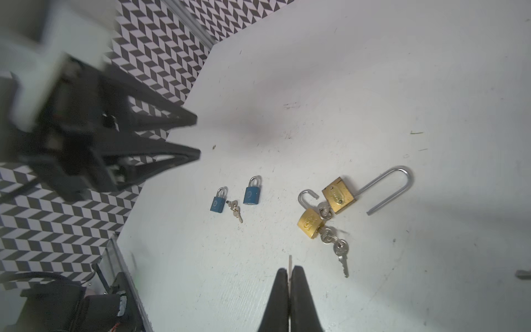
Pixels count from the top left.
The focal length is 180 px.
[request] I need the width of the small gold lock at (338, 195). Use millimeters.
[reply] 24 mm
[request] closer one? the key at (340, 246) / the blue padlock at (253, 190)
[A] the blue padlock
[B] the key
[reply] [B] the key
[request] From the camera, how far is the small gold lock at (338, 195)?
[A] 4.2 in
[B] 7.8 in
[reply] [B] 7.8 in
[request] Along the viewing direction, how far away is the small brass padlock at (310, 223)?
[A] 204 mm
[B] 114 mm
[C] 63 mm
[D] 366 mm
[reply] [A] 204 mm
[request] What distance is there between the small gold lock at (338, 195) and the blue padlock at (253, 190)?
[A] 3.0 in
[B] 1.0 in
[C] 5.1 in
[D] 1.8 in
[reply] [C] 5.1 in
